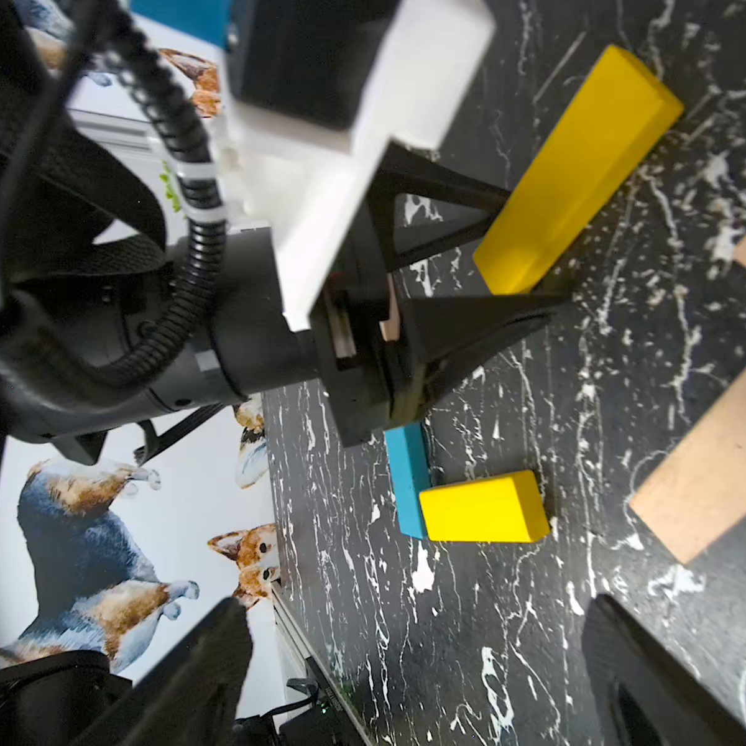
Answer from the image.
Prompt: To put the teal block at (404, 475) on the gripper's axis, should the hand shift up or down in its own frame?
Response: Down.

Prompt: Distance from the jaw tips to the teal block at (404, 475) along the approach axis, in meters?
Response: About 0.170 m.

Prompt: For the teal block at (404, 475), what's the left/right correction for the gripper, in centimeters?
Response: 1.2 cm to the left.

